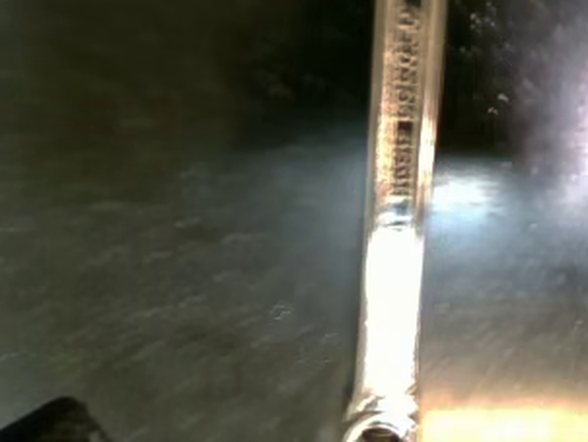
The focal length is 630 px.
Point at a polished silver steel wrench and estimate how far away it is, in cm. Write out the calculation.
Position in the image: (407, 96)
Endpoints: (370, 160), (430, 164)
Span in the image = √((430 - 370)² + (164 - 160)²) = 60 px
Real span ≈ 1.3 cm
Distance from the camera = focal length × real span / span in the image = 630 × 1.3 / 60 = 13.7 cm
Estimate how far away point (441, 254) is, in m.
0.15
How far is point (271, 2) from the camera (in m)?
0.13
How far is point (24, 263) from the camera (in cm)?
15.4
